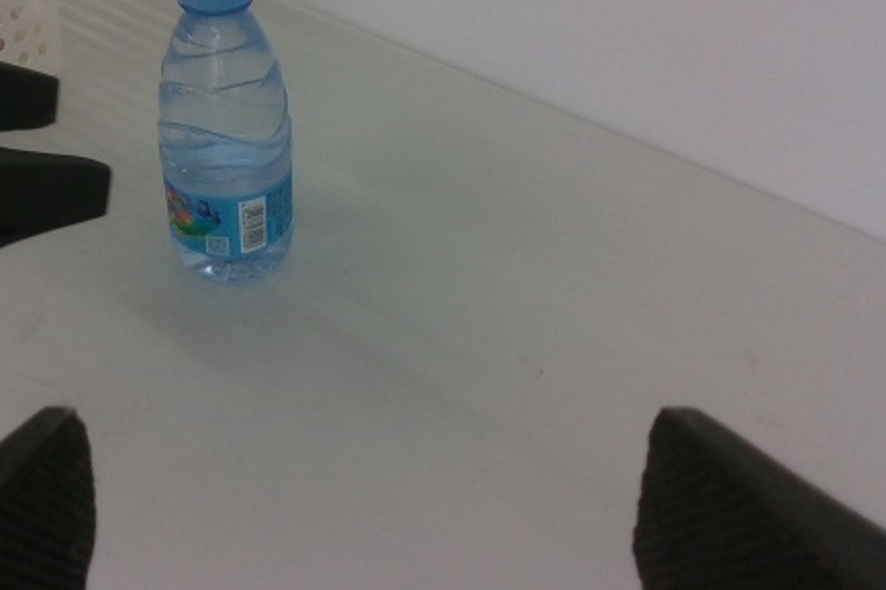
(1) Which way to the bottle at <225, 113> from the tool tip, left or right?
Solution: Left
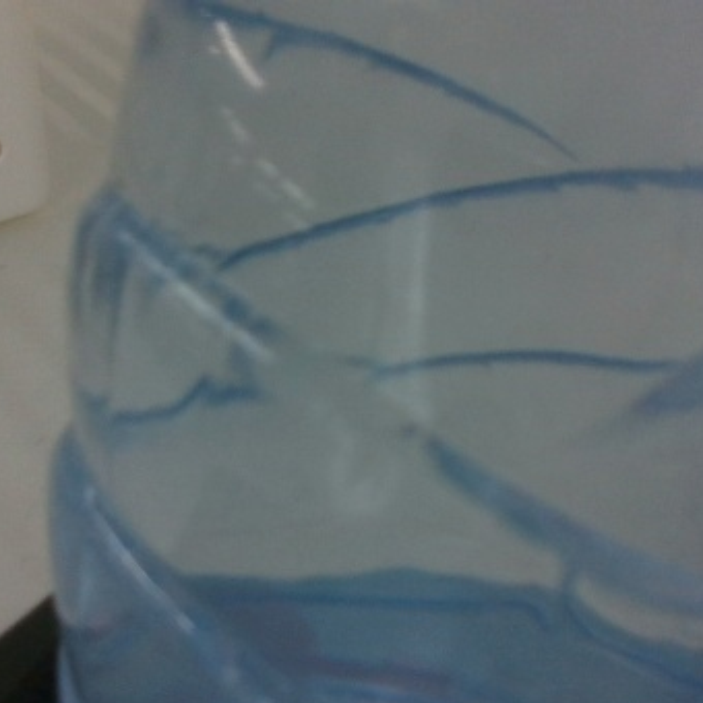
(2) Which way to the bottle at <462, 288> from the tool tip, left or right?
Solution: Right
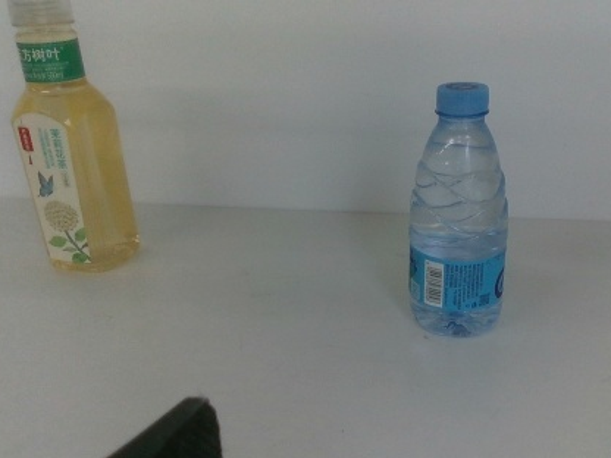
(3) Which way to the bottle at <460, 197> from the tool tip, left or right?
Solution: Right
